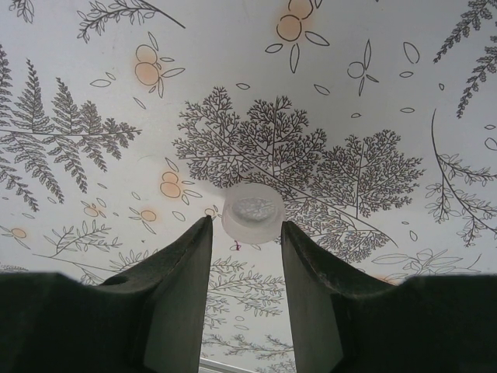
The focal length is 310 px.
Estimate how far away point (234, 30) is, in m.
0.118
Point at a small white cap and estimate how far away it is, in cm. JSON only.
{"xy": [252, 219], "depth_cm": 16.7}
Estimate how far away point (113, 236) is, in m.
0.185
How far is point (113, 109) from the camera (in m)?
0.139
